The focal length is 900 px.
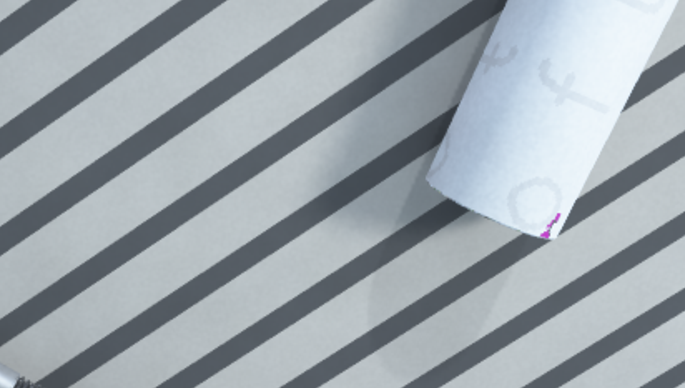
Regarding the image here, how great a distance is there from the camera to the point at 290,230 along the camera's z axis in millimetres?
145

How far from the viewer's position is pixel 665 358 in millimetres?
160

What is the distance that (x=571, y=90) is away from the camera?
0.123m

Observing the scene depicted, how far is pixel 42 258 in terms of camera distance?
140mm

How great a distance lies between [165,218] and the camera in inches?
5.57
